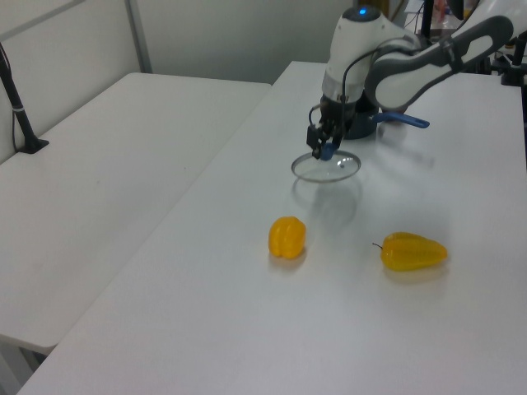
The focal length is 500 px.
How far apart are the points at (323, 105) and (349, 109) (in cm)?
5.7
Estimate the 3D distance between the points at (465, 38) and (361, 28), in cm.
18.5
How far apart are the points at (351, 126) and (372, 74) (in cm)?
27.5
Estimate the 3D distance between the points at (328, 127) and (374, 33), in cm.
24.2
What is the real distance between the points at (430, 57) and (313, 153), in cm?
38.2
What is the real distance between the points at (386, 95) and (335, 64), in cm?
14.3
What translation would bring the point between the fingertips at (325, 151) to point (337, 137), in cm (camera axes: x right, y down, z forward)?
2.7, -3.1, -0.7
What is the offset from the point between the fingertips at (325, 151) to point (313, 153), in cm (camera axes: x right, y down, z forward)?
-3.2, 0.8, -2.8
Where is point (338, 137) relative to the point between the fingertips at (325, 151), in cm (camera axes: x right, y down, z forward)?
3.0, -3.2, -1.3
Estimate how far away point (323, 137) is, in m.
1.134
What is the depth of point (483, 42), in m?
0.833
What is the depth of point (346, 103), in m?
1.060
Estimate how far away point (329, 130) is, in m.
1.120
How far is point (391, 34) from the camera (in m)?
0.944
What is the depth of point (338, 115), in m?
1.076
